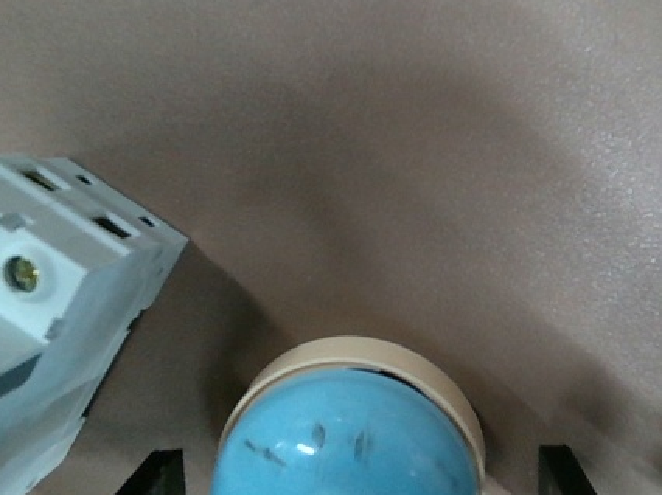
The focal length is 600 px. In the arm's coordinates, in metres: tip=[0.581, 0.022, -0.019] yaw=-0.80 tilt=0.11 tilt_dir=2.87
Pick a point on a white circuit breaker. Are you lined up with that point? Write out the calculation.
White circuit breaker: at (33, 267)
Going straight down, the gripper lands at: (361, 458)
Gap right in the picture ≈ -0.048 m
Gap up in the picture ≈ 0.066 m
Picture right, in the arm's axes = (cos(yaw), sin(yaw)) = (cos(-0.80), sin(-0.80)) = (0.697, -0.717)
Picture up, in the arm's axes = (-sin(yaw), cos(yaw)) = (0.717, 0.697)
Move = gap right * picture right + gap up * picture up = -0.048 * (0.697, -0.717) + 0.066 * (0.717, 0.697) = (0.014, 0.080) m
New position = tip + move = (0.581, 0.022) + (0.014, 0.080) = (0.595, 0.102) m
Length of the move = sqrt(0.014^2 + 0.080^2) = 0.081 m
Lined up (within 0.02 m)? 0.081 >= 0.02, so no
